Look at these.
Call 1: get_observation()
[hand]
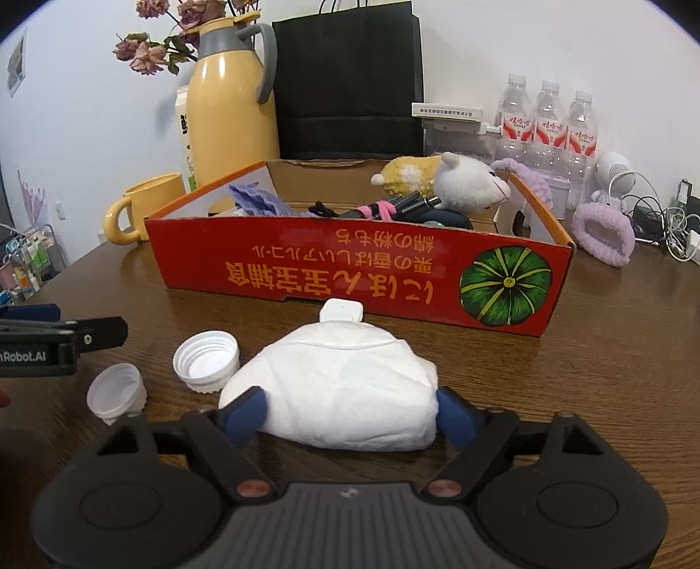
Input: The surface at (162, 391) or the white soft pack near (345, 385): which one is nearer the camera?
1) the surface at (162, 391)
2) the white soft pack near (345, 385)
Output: 2
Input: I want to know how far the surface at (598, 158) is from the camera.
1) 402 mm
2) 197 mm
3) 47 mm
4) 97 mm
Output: 1
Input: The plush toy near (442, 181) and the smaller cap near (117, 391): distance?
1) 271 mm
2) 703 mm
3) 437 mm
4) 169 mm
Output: 1
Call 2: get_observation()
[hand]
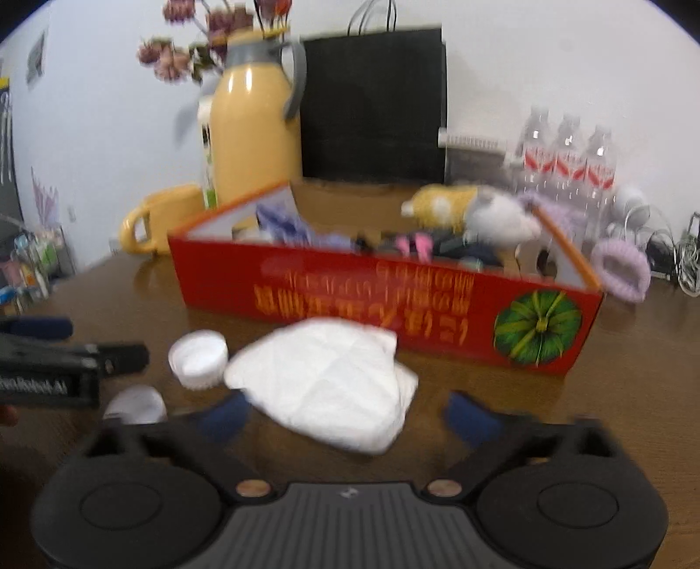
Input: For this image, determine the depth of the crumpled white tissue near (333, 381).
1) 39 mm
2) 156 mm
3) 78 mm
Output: 2
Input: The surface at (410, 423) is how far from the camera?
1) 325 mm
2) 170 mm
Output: 2
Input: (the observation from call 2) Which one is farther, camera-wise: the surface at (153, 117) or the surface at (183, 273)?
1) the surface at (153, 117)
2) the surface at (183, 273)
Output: 1
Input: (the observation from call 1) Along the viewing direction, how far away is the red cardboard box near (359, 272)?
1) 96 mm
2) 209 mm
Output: 2
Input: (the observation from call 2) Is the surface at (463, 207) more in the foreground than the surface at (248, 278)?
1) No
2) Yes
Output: 1
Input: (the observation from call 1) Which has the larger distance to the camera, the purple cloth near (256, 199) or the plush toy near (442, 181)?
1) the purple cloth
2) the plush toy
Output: 1
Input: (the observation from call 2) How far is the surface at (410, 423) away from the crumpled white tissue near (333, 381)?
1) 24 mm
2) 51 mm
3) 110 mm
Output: 2
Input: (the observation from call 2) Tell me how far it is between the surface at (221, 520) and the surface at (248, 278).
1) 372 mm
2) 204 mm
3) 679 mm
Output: 2
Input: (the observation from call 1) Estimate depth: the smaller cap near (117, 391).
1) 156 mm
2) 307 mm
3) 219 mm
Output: 1
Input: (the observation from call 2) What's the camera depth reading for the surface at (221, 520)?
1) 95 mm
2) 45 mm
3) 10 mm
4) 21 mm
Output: 2
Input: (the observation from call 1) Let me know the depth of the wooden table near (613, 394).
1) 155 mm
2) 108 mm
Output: 1
